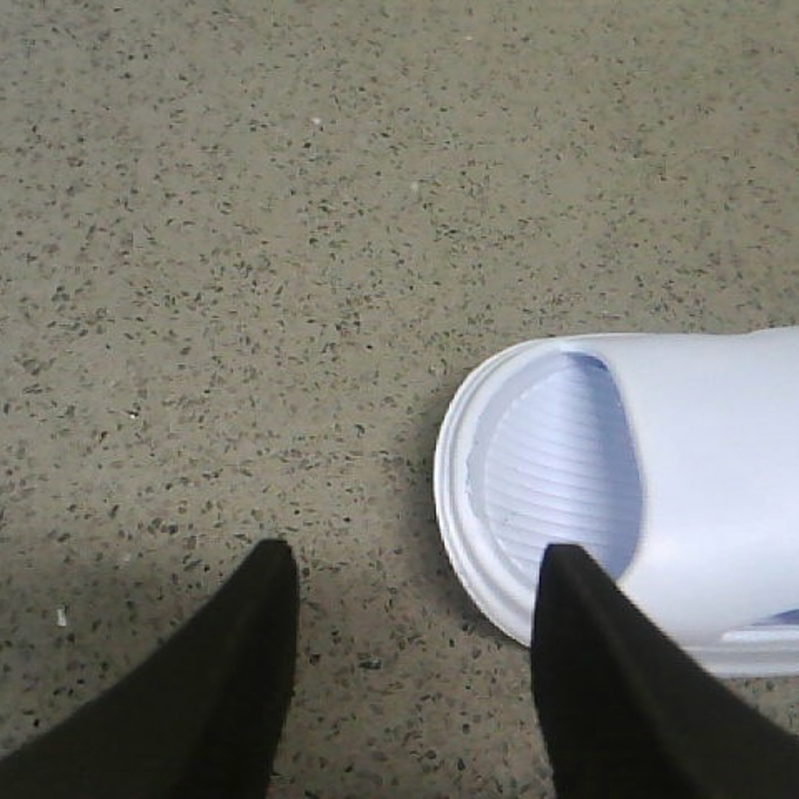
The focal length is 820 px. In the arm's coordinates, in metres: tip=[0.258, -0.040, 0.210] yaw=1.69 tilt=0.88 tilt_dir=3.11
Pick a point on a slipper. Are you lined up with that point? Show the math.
Slipper: at (758, 481)
Going straight down, the gripper lands at: (332, 695)
Gap right in the image ≈ 0.095 m
Gap up in the image ≈ 0.048 m
Image right, in the arm's axes = (cos(yaw), sin(yaw)) = (cos(1.69), sin(1.69)) = (-0.119, 0.993)
Image up, in the arm's axes = (-sin(yaw), cos(yaw)) = (-0.993, -0.119)
Move = gap right × image right + gap up × image up = 0.095 × (-0.119, 0.993) + 0.048 × (-0.993, -0.119) = (-0.059, 0.089) m
New position = tip + move = (0.258, -0.040) + (-0.059, 0.089) = (0.199, 0.049) m
Distance to move = √((-0.059)² + 0.089²) = 0.107 m
Lined up (within 0.02 m)? 0.107 ≥ 0.02, so no
